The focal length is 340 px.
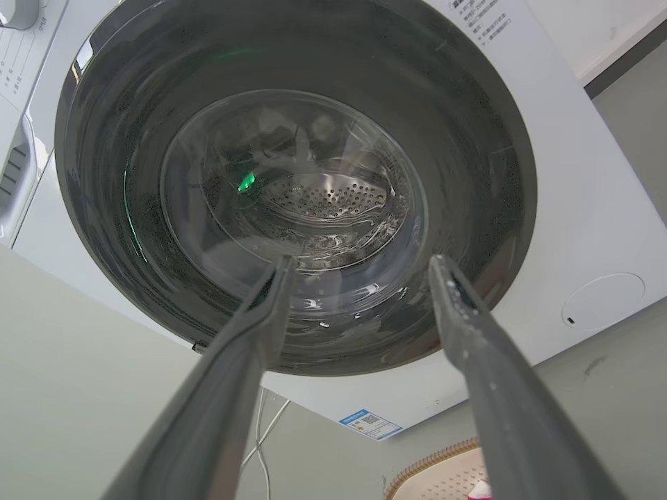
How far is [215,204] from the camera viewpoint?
425 mm

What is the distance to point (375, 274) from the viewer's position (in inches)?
17.84

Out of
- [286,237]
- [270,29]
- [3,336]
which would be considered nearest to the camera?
[270,29]

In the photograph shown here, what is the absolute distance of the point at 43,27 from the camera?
0.347 m

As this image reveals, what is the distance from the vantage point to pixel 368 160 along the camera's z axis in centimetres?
37.2

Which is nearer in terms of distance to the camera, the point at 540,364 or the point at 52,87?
the point at 52,87

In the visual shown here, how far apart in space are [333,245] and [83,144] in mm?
291

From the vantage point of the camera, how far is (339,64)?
27.5 centimetres

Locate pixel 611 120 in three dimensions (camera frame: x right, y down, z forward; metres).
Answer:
(0.653, -0.307, 0.742)

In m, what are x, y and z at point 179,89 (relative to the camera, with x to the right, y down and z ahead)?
(-0.138, -0.144, 0.308)

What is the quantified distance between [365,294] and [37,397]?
126.9 centimetres

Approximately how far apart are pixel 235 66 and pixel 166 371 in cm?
125.3

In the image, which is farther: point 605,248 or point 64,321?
point 64,321

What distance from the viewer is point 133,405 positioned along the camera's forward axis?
3.687 ft

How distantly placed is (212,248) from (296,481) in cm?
74.3

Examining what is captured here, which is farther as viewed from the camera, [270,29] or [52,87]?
[52,87]

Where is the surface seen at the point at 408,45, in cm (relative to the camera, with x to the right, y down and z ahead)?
(5.7, -15.8, 25.6)

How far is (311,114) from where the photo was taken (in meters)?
0.334

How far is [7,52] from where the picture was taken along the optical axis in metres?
0.362

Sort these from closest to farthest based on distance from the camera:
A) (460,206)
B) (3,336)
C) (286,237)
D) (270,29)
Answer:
(270,29), (460,206), (286,237), (3,336)

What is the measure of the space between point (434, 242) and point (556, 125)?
0.547ft

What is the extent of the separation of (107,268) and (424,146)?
392mm

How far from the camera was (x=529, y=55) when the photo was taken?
285mm
